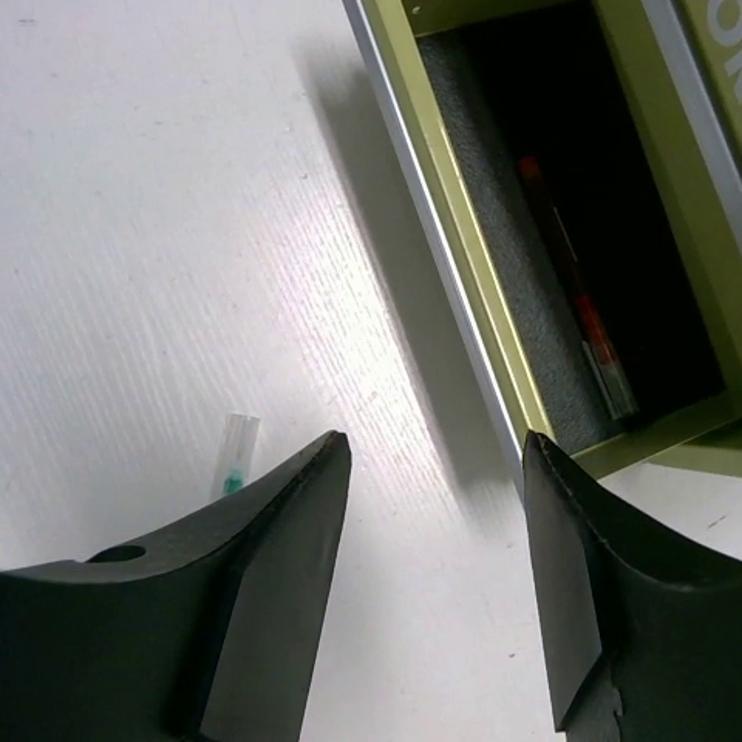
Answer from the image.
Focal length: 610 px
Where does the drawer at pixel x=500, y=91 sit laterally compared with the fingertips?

Taken left-right from the claw, the drawer at pixel x=500, y=91 is located 2.5 cm to the right.

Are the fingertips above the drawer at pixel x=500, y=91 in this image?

No.

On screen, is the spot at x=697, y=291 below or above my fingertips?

In the picture, the spot at x=697, y=291 is above the fingertips.

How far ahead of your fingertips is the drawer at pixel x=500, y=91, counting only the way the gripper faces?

The gripper's remaining advance to be level with the drawer at pixel x=500, y=91 is 22.9 cm.

